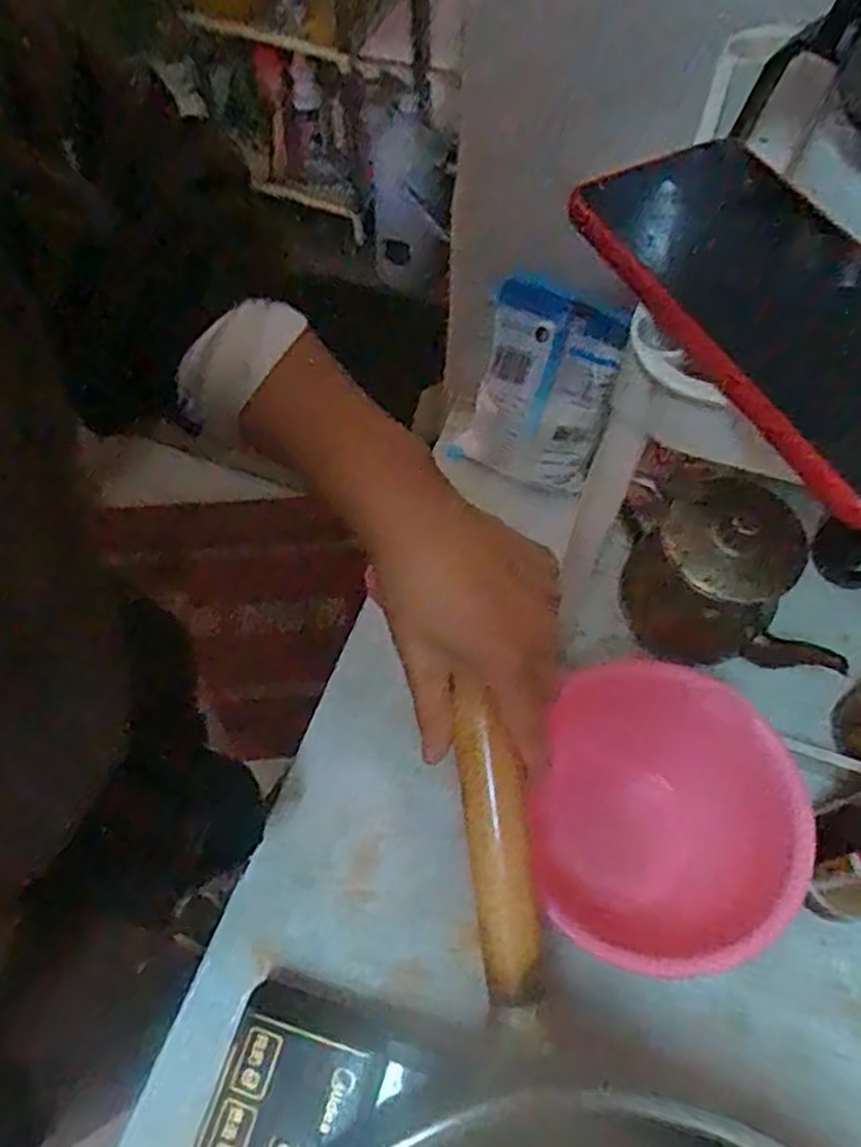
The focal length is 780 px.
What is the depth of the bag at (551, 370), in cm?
54.2
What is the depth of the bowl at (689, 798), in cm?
42.2
